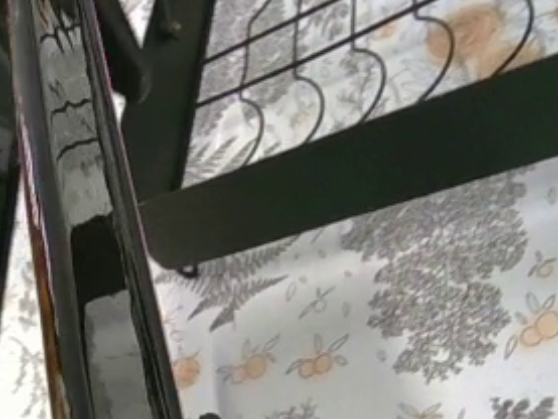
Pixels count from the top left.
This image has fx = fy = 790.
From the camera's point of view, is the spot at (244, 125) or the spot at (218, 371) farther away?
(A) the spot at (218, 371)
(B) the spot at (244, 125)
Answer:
B
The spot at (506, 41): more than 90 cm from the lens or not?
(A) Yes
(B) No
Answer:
B
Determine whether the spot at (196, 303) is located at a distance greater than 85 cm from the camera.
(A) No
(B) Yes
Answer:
A
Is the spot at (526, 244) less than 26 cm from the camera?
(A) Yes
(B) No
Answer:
B
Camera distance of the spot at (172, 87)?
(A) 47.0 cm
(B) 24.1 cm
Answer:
A
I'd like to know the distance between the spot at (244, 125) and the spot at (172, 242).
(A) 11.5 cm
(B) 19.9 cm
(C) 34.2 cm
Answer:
A
